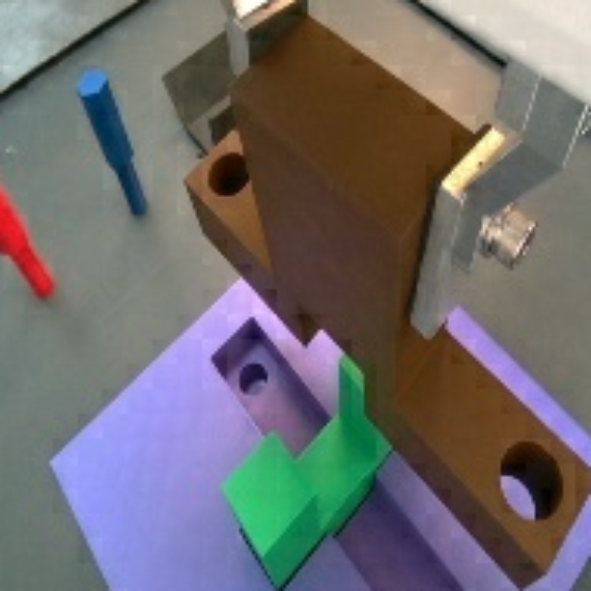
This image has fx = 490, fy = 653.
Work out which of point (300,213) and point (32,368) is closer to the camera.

Point (300,213), I think.

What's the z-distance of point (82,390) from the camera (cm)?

About 36.5 cm from the camera.

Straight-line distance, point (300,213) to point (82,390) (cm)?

Best guess: 27.6 cm.

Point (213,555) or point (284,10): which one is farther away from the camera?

It would be point (213,555).

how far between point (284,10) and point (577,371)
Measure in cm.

~29.3 cm

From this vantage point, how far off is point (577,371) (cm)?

Estimated at 33.4 cm.

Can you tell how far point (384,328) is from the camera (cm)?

Point (384,328) sits about 14.8 cm away.

